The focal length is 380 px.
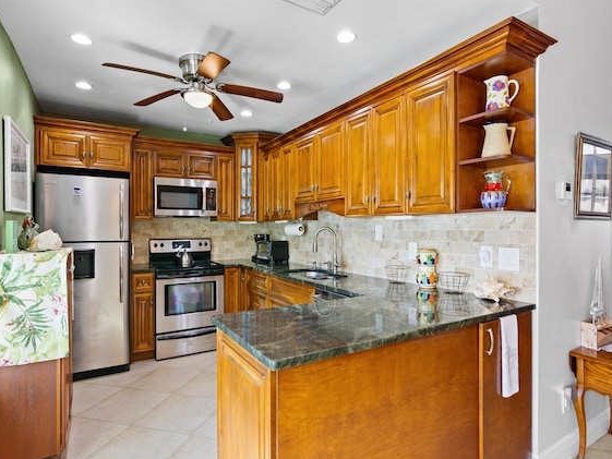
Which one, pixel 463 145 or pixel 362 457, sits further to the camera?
pixel 463 145

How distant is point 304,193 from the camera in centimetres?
378

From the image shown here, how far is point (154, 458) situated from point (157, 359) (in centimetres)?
182

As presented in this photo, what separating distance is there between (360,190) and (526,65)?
1.35m

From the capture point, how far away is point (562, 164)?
2178mm

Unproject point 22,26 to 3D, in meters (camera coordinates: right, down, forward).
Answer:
(-1.75, -1.25, 2.33)

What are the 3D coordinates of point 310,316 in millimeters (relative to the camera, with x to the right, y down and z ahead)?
(22, 420, 1853)

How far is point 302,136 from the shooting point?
3.80 metres

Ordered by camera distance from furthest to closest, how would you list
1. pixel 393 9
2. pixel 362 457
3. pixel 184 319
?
pixel 184 319, pixel 393 9, pixel 362 457

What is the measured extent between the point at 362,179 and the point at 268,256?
79.8 inches

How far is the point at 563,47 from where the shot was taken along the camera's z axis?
217cm

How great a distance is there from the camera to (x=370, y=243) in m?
3.48

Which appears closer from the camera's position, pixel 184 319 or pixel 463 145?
pixel 463 145

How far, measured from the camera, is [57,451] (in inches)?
87.5

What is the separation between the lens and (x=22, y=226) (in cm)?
279

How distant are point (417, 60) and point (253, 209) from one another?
2669 mm

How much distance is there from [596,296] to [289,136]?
115 inches

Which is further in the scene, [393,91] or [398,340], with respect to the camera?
[393,91]

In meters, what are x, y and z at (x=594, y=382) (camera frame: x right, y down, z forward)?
(1.61, 0.85, 2.14)

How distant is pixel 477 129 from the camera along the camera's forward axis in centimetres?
229

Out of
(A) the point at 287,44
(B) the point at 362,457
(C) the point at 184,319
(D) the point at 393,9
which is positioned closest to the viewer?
(B) the point at 362,457

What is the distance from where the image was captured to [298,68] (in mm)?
2967

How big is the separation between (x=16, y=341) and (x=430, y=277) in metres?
2.51
